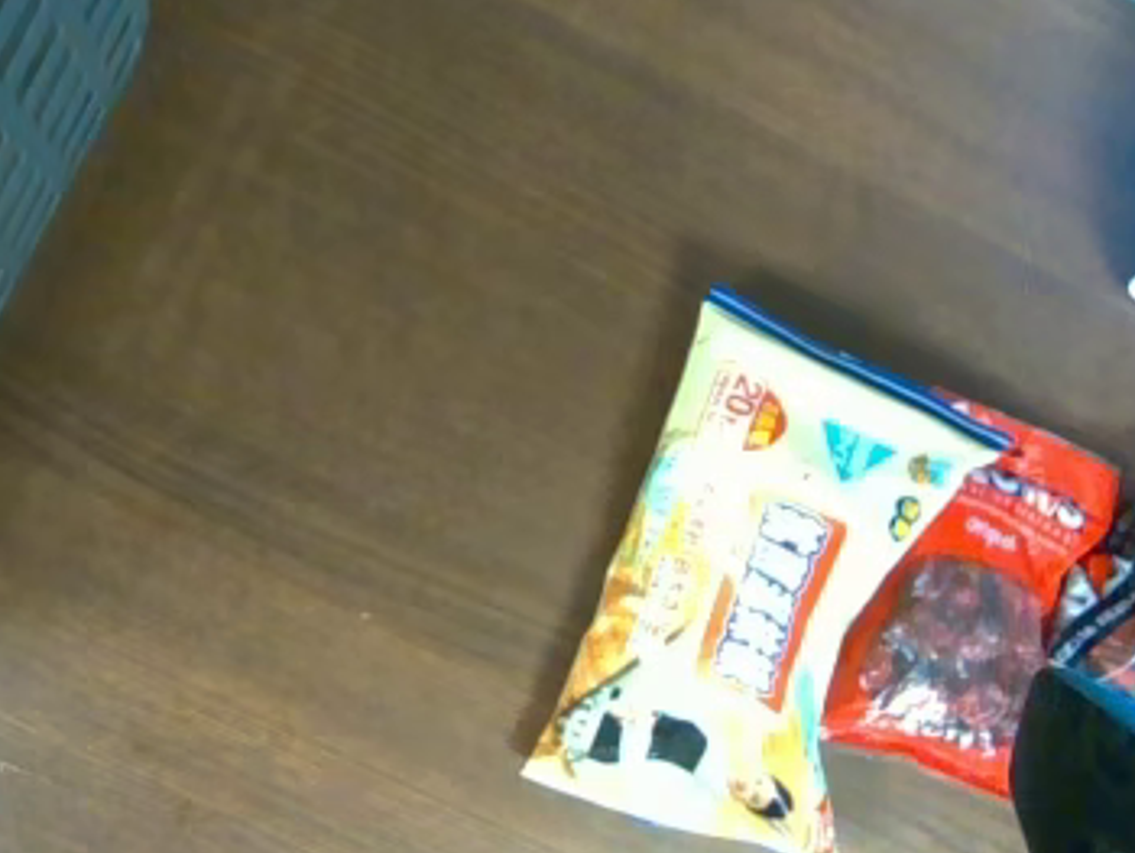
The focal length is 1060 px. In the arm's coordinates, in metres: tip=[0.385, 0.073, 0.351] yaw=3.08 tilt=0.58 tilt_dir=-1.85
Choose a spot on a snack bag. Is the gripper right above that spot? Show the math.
Snack bag: at (815, 455)
Where the gripper would land: (384, 534)
Gap right in the picture ≈ 0.173 m
Gap up in the picture ≈ 0.035 m
Picture right, in the arm's axes = (cos(yaw), sin(yaw)) = (cos(3.08), sin(3.08)) = (-0.998, 0.062)
Picture up, in the arm's axes = (-sin(yaw), cos(yaw)) = (-0.062, -0.998)
Move = gap right × picture right + gap up × picture up = 0.173 × (-0.998, 0.062) + 0.035 × (-0.062, -0.998) = (-0.175, -0.024) m
Goal = tip + move = (0.385, 0.073) + (-0.175, -0.024) = (0.210, 0.049) m
Length of the move = √((-0.175)² + (-0.024)²) = 0.177 m
Lined up (within 0.02 m)? 0.177 ≥ 0.02, so no
